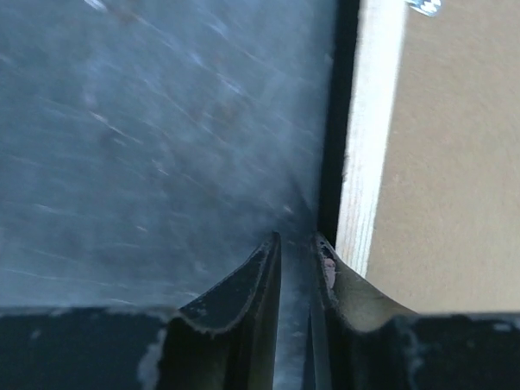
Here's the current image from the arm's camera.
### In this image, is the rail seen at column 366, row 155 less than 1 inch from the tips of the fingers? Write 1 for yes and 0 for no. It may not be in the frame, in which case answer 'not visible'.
0

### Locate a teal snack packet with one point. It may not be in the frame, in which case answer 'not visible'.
not visible

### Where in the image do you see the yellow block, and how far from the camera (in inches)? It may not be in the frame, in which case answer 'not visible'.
not visible

